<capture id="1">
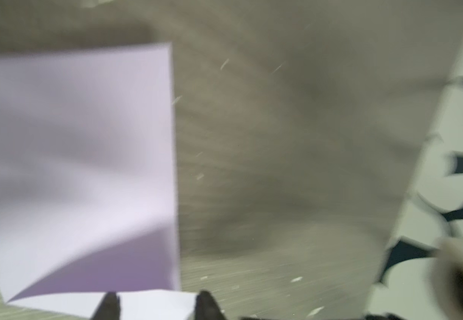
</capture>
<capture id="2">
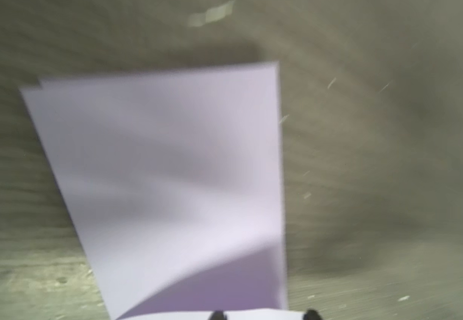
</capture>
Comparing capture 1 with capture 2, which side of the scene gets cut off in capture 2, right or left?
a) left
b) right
b
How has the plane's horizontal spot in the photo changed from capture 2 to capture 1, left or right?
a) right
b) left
b
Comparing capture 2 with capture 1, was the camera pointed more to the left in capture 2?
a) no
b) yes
b
